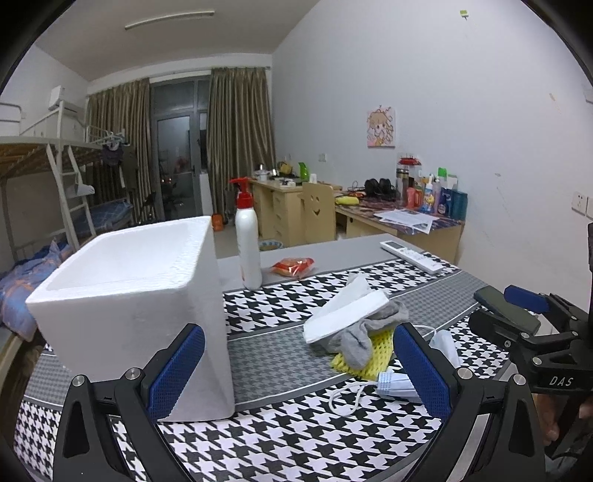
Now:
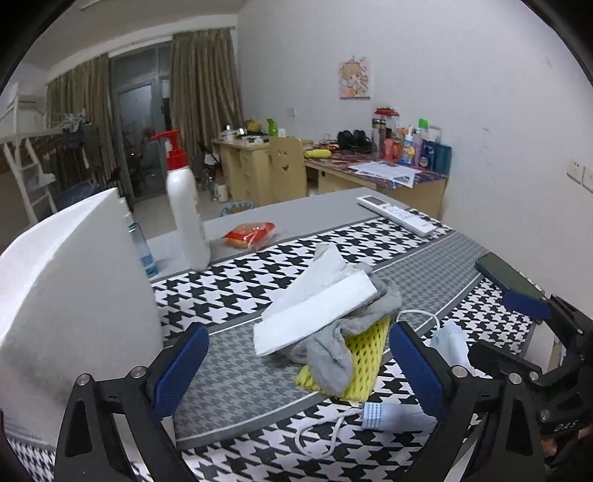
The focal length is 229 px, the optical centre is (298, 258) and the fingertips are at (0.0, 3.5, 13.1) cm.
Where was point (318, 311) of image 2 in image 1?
[350, 314]
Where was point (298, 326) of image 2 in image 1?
[335, 324]
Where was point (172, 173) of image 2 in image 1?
[241, 211]
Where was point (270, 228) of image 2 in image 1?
[310, 263]
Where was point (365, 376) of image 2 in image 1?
[380, 361]
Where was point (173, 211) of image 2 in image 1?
[238, 242]
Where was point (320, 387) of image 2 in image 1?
[348, 366]
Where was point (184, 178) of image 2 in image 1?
[251, 217]
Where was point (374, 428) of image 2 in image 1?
[386, 390]
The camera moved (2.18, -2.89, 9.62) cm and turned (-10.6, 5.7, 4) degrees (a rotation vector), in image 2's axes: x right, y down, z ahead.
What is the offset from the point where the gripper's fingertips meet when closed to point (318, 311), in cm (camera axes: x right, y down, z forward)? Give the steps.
Match in image 1: (350, 314)
Lens distortion: small
With the camera's turn undone = (350, 314) rotated by (10.6, -5.7, -4) degrees = (328, 267)
Shift in y = 267 − 311 = -44 px
Pixels from centre = 267 − 258 = 9 px
Depth = (focal length × move down − pixels from centre × move ahead) / shift = (229 × (-2.89) − 9 × 9.62) / (-44) = (-661.81 − 86.58) / (-44) = -748.39 / (-44) = 17.0 cm
Right of the camera = (x − centre x) × depth / focal length = (318 − 298) × 17.0 / 229 = 1.5 cm
Down from the camera = (y − centre y) × depth / focal length = (311 − 258) × 17.0 / 229 = 3.9 cm
From the fingertips = (right, down, depth) − fingertips = (1.5, 3.9, 17.0) − (0.0, 3.5, 13.1) = (1.5, 0.4, 3.9) cm
Between the fingers? no
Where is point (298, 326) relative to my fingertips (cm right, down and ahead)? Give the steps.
Match in image 1: (335, 324)
Lens distortion: small
With the camera's turn undone = (335, 324) rotated by (10.6, -5.7, -4) degrees = (314, 278)
Shift in y = 278 − 326 = -48 px
Pixels from centre = 278 − 258 = 20 px
Depth = (focal length × move down − pixels from centre × move ahead) / shift = (229 × (-2.89) − 20 × 9.62) / (-48) = (-661.81 − 192.4) / (-48) = -854.21 / (-48) = 17.8 cm
Right of the camera ≈ 0.0 cm
Down from the camera ≈ 5.5 cm
From the fingertips = (right, down, depth) − fingertips = (0.0, 5.5, 17.8) − (0.0, 3.5, 13.1) = (0.0, 2.0, 4.7) cm
Between the fingers? no
